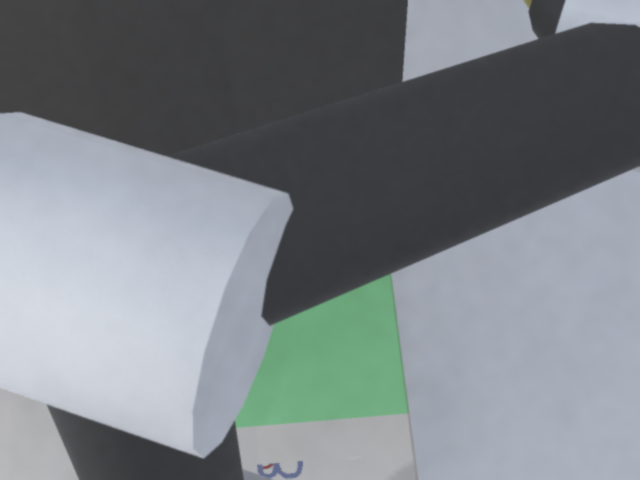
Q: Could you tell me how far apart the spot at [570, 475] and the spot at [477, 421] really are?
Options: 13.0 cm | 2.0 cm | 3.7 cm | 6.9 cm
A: 13.0 cm
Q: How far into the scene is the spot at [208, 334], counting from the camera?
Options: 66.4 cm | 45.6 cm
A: 45.6 cm
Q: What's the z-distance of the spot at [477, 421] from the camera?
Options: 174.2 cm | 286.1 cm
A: 174.2 cm
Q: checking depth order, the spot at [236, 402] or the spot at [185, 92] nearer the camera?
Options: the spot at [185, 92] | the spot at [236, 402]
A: the spot at [236, 402]
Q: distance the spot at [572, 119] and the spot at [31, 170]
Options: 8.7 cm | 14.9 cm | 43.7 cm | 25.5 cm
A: 25.5 cm
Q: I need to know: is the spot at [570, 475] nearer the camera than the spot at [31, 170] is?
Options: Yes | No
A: No
